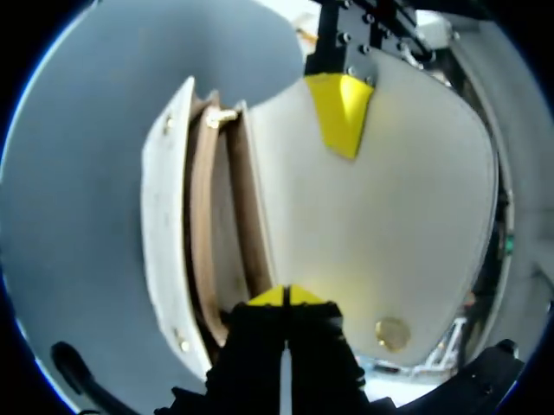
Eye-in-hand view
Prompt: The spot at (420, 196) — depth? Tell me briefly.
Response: Approximately 2.4 in.

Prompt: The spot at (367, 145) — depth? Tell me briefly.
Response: Approximately 3.1 in.

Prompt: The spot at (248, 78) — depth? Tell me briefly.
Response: Approximately 11.2 in.

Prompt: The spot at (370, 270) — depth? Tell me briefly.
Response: Approximately 3.3 in.

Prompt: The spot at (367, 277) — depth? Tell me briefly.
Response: Approximately 3.4 in.

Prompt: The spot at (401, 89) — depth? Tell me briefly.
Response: Approximately 2.2 in.

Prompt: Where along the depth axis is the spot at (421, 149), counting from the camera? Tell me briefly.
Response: Close to 2.2 in.

